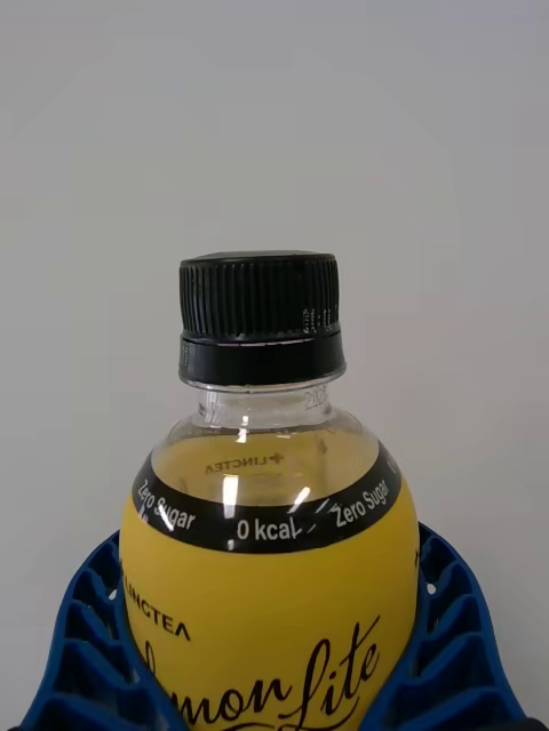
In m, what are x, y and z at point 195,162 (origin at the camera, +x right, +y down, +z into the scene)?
(-0.046, -0.121, 0.264)

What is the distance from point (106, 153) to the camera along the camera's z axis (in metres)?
0.270

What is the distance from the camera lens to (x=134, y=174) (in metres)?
0.269

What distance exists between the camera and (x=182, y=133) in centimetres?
26.5

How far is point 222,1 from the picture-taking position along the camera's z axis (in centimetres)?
26.4

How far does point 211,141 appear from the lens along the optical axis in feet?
0.864

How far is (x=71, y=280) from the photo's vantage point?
0.897ft

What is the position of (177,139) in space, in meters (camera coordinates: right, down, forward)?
(-0.057, -0.135, 0.266)

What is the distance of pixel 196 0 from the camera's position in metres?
0.266

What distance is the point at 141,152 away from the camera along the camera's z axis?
26.8 centimetres

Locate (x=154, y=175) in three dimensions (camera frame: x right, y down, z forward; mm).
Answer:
(-71, -115, 267)

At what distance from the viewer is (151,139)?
0.267 m
